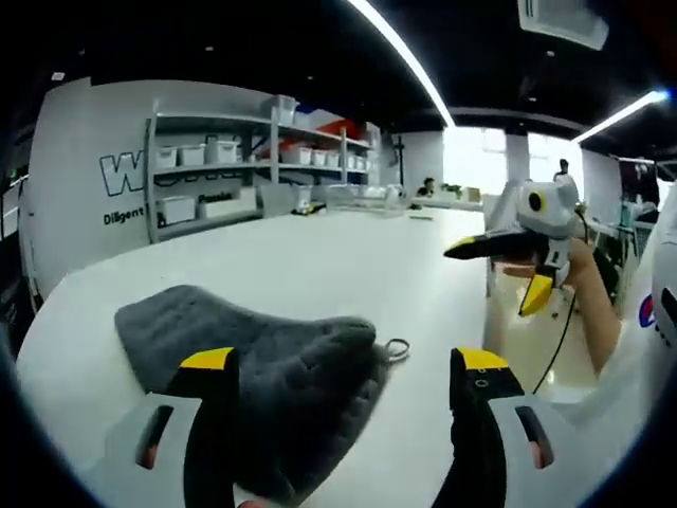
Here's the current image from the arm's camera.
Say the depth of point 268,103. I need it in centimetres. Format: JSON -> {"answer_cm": 249.7}
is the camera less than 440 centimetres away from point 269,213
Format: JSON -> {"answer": true}
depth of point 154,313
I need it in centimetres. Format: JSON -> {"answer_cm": 21.8}
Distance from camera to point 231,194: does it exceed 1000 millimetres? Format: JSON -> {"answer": true}
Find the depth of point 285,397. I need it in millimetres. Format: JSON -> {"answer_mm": 112}
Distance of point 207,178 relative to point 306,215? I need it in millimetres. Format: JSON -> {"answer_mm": 1953}
